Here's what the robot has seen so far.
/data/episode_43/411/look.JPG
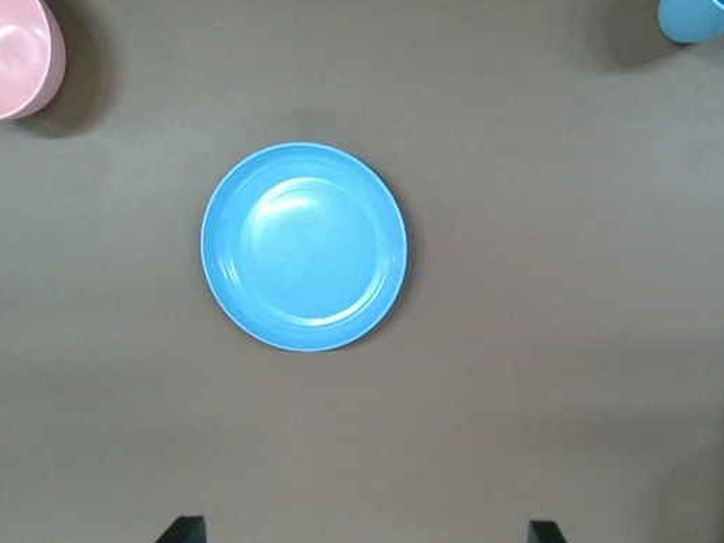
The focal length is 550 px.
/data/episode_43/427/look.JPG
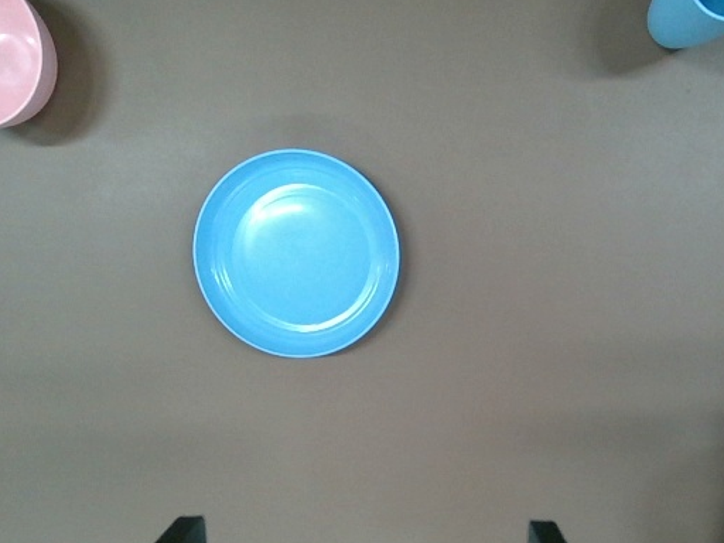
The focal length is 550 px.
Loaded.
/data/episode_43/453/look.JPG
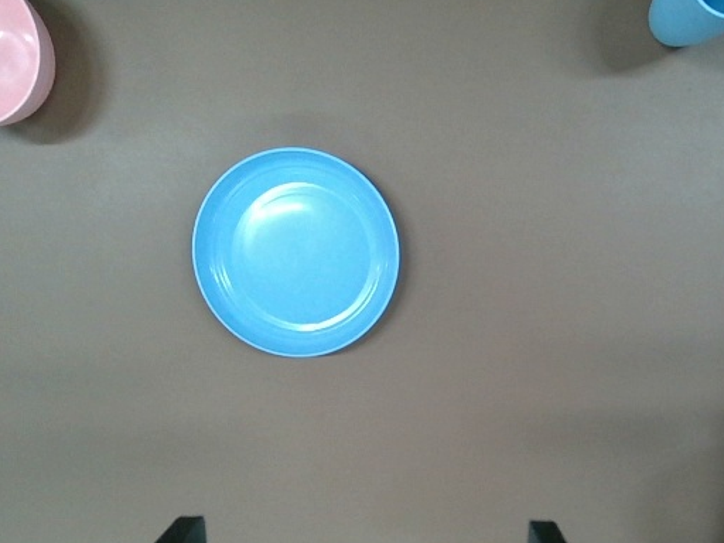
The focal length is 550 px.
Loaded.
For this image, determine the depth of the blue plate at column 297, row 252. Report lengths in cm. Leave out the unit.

54.3

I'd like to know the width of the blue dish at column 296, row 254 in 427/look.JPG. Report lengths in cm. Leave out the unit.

20.3

